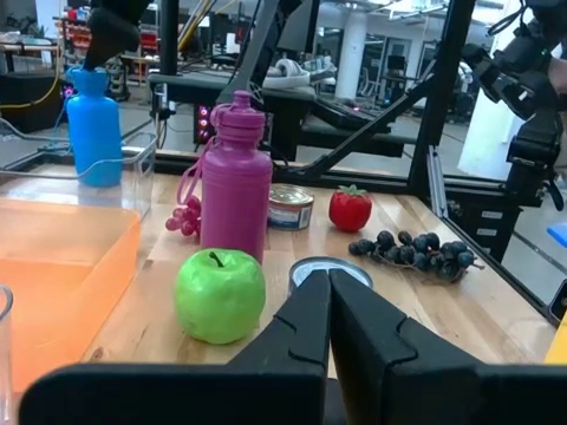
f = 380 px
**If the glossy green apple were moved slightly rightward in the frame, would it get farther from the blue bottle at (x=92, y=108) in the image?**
Yes.

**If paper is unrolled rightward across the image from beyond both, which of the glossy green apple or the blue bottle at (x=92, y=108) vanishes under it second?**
The glossy green apple.

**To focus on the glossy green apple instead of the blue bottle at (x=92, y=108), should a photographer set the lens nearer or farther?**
Nearer.

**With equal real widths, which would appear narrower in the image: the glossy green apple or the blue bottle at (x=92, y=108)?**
The blue bottle.

